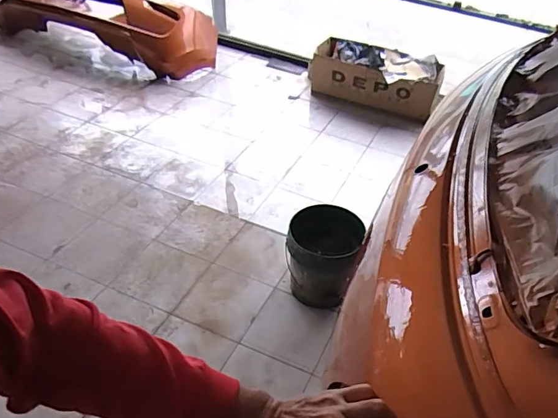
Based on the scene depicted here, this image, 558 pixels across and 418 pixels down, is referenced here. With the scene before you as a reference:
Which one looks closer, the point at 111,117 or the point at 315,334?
the point at 315,334

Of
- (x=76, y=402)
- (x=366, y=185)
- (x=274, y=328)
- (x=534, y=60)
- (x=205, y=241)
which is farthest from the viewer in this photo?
(x=366, y=185)

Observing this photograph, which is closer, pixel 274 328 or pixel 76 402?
pixel 76 402

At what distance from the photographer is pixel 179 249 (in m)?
2.026

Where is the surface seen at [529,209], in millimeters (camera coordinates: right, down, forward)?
(320, 0, 565)

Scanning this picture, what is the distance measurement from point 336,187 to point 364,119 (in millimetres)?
655

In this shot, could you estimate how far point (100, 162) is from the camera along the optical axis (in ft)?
7.968

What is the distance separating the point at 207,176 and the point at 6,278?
2.006 m

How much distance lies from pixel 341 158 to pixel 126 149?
112.0 centimetres

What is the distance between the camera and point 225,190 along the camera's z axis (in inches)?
91.14

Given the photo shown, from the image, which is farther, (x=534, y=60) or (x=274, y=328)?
(x=274, y=328)

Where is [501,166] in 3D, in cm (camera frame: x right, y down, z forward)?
(33.4, -6.4, 67.5)

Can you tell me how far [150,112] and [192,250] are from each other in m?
1.160

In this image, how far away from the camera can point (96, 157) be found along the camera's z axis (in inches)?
95.90

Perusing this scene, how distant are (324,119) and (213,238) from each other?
1.172 meters

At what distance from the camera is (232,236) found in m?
2.082

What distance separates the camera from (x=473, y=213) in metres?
0.620

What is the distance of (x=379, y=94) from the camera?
2779 millimetres

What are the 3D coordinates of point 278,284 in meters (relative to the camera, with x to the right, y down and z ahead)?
(0.000, 0.313, 1.892)

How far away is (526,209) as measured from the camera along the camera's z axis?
57.4cm

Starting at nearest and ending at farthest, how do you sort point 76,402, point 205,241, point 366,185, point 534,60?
point 76,402 → point 534,60 → point 205,241 → point 366,185

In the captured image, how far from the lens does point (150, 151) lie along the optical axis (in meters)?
2.503

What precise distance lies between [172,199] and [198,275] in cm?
49.9
